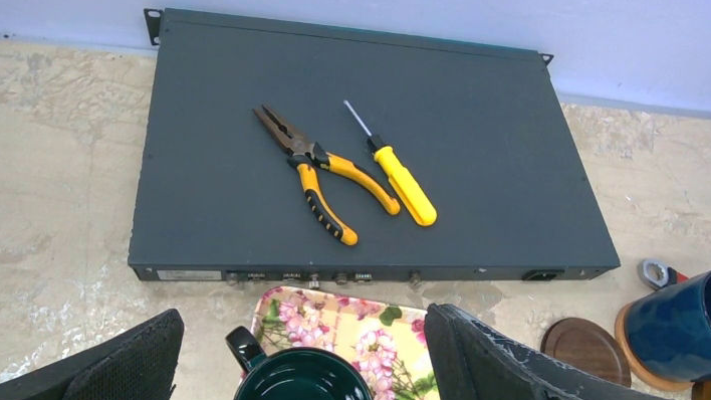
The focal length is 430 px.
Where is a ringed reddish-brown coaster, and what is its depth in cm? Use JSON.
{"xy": [579, 343], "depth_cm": 40.8}
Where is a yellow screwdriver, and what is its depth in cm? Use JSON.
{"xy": [403, 181], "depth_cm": 38.4}
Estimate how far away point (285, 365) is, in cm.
28.7
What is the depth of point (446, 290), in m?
0.412
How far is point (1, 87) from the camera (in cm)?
41.9
